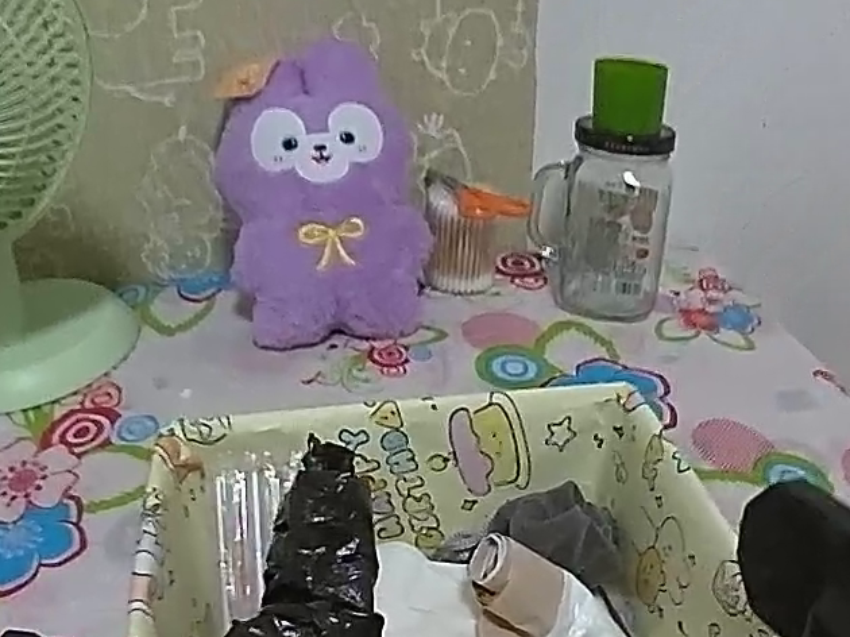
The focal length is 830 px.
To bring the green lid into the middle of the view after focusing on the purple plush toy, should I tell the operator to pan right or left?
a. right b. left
a
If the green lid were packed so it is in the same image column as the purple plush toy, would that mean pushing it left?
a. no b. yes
b
